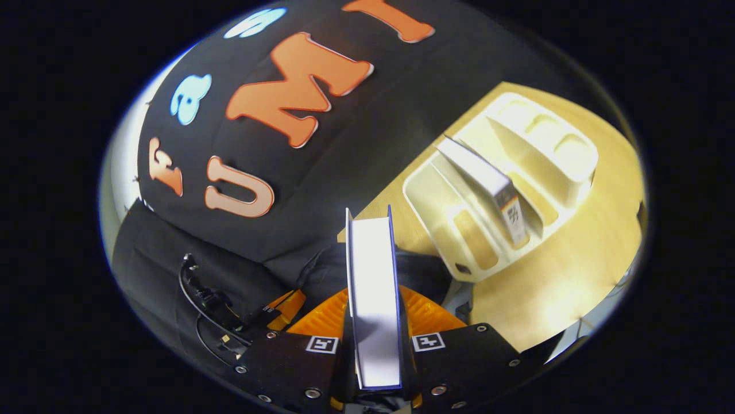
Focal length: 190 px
### what is distance between pixel 319,161 and pixel 260,236
Measure in centimeters.
41.0 centimetres

### what is distance between pixel 350,145 and pixel 485,298
Measure in centimeters.
60.5 centimetres

### what is distance between pixel 275,185 and pixel 314,102
Measure in centimeters.
33.6 centimetres

### Okay, pixel 294,223 versus pixel 314,102: which one's closer to the camera?
pixel 314,102

### Out of pixel 350,145 and pixel 485,298, which one is the farther away?
pixel 350,145

